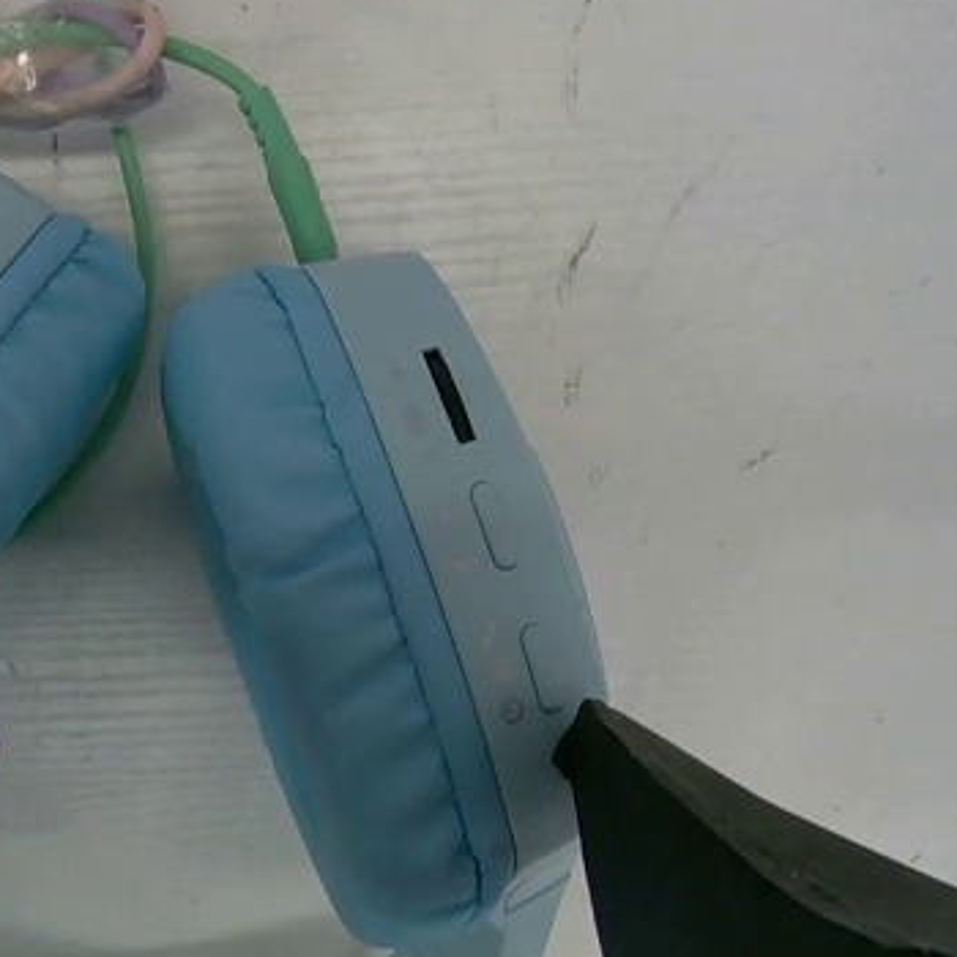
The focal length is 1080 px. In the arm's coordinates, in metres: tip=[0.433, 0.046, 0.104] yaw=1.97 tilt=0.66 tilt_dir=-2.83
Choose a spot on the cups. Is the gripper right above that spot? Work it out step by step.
Cups: at (34, 69)
Where the gripper would land: (275, 728)
Error right in the picture ≈ -0.044 m
Error up in the picture ≈ 0.103 m
Picture right, in the arm's axes = (cos(yaw), sin(yaw)) = (cos(1.97), sin(1.97)) = (-0.389, 0.921)
Picture up, in the arm's axes = (-sin(yaw), cos(yaw)) = (-0.921, -0.389)
Move = error right × picture right + error up × picture up = -0.044 × (-0.389, 0.921) + 0.103 × (-0.921, -0.389) = (-0.078, -0.081) m
New position = tip + move = (0.433, 0.046) + (-0.078, -0.081) = (0.355, -0.035) m
Distance to move = √((-0.078)² + (-0.081)²) = 0.112 m
Lined up (within 0.02 m)? 0.112 ≥ 0.02, so no
